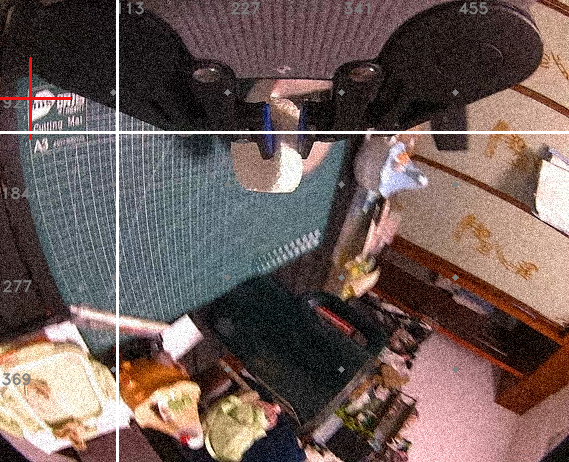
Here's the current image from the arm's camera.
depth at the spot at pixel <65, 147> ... 0.145 m
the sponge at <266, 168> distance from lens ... 0.133 m
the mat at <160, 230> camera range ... 0.248 m
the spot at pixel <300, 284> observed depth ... 0.553 m
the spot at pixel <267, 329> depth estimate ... 0.340 m
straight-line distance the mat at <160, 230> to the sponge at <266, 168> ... 0.168 m
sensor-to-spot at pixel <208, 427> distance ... 0.729 m
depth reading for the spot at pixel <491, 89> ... 0.047 m
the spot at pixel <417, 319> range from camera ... 1.937 m
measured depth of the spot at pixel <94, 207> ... 0.184 m
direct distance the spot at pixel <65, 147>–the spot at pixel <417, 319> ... 2.425 m
